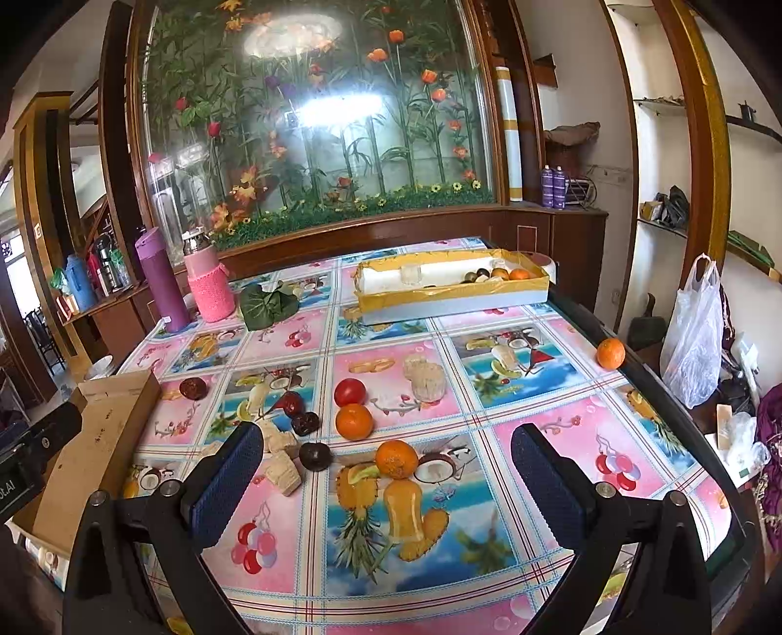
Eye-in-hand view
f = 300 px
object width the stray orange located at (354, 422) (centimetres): 3.3
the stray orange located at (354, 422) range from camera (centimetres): 24.8
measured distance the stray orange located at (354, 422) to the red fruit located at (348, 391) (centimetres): 4.0
